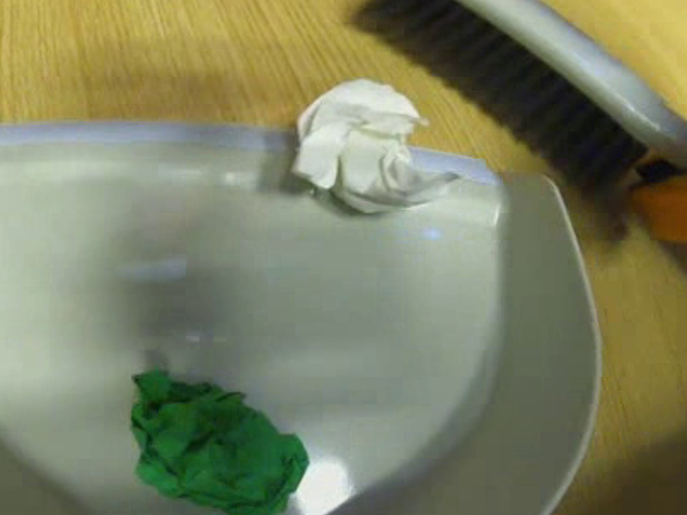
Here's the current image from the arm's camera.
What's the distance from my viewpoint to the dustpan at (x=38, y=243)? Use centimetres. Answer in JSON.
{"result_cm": 15.0}
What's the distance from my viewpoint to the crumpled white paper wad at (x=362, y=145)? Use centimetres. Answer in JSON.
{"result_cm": 17.7}
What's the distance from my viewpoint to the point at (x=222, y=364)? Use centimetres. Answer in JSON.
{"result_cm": 15.3}
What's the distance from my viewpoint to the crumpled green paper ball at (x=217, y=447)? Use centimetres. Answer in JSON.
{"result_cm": 13.9}
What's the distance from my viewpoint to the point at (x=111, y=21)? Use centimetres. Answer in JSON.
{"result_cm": 20.2}
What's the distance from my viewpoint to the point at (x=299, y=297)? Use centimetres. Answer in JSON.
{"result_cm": 16.7}
